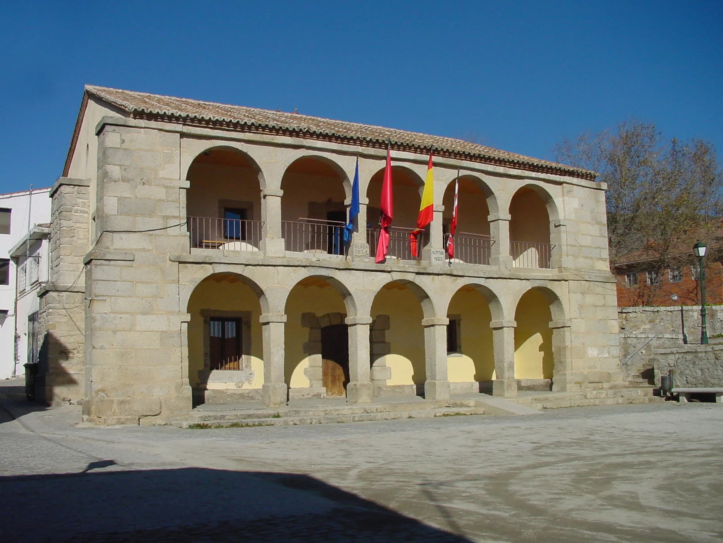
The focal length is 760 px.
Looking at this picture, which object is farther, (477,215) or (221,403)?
(477,215)

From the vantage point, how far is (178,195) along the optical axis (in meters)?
15.5

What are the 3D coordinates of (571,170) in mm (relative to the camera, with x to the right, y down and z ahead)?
(5645, -2715, 20438)

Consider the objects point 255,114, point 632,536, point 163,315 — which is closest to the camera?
point 632,536

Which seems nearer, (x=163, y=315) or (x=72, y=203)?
(x=163, y=315)

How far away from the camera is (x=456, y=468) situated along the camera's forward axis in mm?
9406

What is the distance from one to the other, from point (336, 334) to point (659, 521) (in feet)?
44.0

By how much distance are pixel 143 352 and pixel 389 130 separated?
1020 cm

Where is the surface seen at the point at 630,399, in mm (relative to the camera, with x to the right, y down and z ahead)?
(6855, 3261, 19391)

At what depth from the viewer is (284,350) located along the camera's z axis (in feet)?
57.8

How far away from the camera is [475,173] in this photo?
62.4ft

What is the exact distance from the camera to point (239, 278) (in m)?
16.1

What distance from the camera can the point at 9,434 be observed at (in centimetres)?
1296

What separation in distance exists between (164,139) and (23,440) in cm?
647

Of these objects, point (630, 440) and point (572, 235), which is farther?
point (572, 235)

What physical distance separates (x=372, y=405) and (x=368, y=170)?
5364mm

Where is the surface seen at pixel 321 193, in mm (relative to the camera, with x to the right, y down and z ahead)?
(-1031, -1997, 19453)

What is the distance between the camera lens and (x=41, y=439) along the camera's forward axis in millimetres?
12141

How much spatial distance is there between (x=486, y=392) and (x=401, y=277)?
482cm

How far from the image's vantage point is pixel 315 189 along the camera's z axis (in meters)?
19.4

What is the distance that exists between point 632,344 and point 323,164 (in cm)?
1048

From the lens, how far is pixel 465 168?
1889 centimetres

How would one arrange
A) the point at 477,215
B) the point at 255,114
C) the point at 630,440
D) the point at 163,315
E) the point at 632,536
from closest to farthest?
the point at 632,536, the point at 630,440, the point at 163,315, the point at 255,114, the point at 477,215
